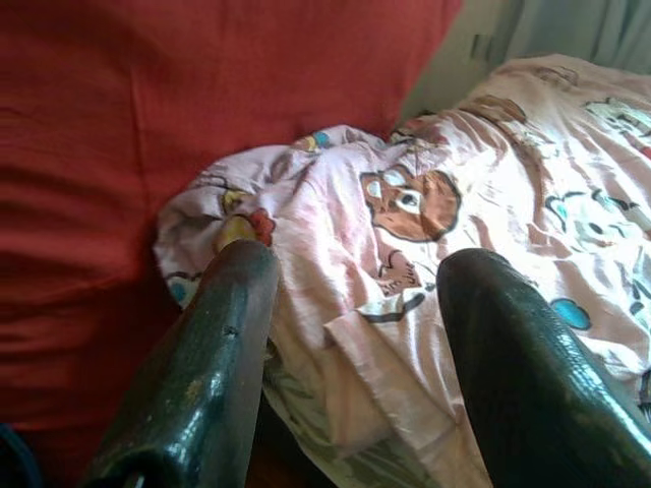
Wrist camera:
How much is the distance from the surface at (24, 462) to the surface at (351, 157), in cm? 68.5
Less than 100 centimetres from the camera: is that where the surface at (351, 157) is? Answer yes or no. yes
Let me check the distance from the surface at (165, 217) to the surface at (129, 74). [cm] 23.7
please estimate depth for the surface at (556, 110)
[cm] 103.2
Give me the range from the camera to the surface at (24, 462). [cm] 58.4
